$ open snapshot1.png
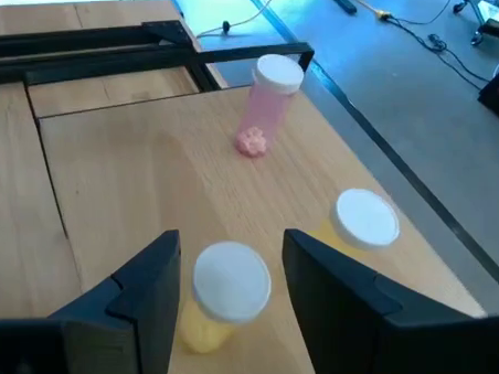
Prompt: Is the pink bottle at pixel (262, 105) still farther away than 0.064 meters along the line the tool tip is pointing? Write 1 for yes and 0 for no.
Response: 1

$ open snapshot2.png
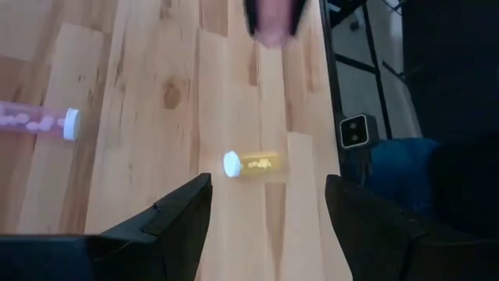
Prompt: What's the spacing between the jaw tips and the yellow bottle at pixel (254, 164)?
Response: 0.195 meters

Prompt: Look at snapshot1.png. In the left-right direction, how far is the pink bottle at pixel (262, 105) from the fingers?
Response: Right by 0.023 meters

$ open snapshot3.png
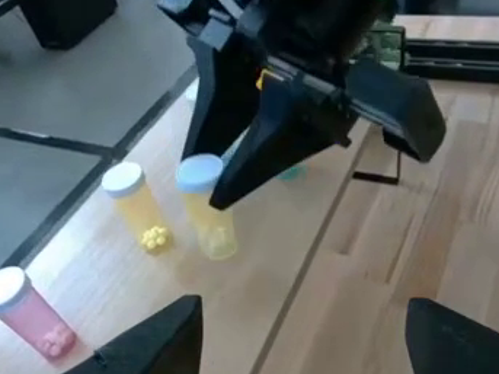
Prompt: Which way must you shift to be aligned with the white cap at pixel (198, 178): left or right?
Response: Left

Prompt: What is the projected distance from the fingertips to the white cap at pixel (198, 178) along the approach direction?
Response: 0.163 meters

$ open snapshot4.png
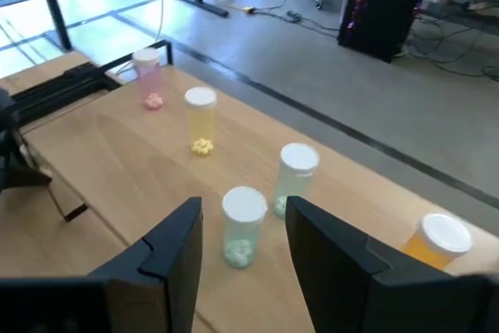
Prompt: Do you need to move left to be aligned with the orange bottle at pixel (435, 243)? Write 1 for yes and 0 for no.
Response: 0

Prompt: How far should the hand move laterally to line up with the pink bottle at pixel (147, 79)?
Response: Left by 0.085 meters

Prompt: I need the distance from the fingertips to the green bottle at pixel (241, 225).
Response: 0.081 meters

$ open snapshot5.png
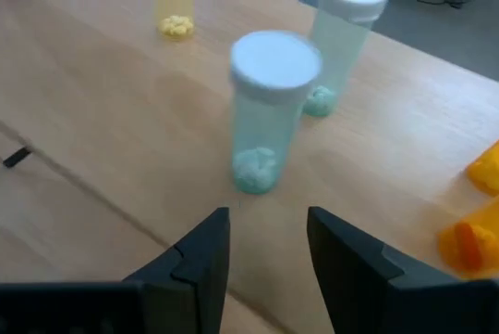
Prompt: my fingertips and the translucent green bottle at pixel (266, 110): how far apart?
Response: 0.040 meters

